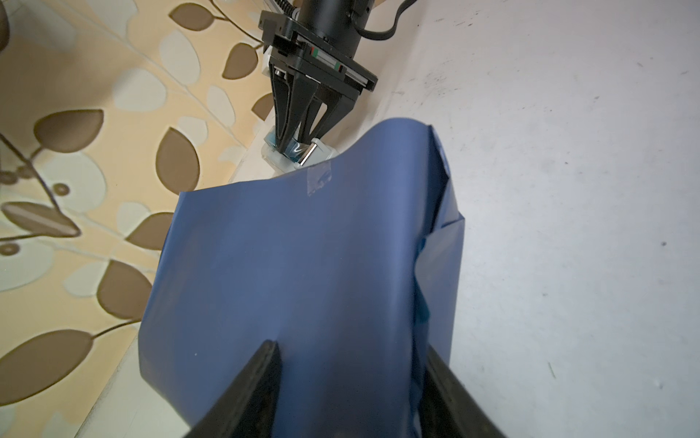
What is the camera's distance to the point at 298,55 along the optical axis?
209mm

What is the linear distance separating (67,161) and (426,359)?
0.529 meters

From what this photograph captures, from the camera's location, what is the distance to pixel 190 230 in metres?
0.206

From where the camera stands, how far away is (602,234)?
0.117 metres

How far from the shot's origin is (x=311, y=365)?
9.0cm

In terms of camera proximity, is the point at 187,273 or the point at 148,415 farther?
the point at 148,415

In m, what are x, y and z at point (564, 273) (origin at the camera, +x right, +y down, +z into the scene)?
(0.105, 0.025, 0.118)

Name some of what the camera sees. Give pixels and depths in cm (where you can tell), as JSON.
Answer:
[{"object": "folded wrapping paper", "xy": [295, 265], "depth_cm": 11.8}, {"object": "tape dispenser", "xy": [321, 153]}]

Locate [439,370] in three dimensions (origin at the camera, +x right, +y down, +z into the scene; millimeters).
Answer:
(28, 45, 76)

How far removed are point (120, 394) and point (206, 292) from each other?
33.8 cm

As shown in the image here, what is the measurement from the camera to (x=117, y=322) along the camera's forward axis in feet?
1.302

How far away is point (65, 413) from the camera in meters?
0.359

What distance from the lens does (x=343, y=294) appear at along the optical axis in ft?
0.309

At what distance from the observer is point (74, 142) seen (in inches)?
14.14

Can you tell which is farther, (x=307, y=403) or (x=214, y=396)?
(x=214, y=396)

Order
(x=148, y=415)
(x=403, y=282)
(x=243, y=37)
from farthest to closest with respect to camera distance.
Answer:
(x=243, y=37), (x=148, y=415), (x=403, y=282)

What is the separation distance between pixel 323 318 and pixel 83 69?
530 millimetres

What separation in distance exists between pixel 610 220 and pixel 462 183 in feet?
0.252
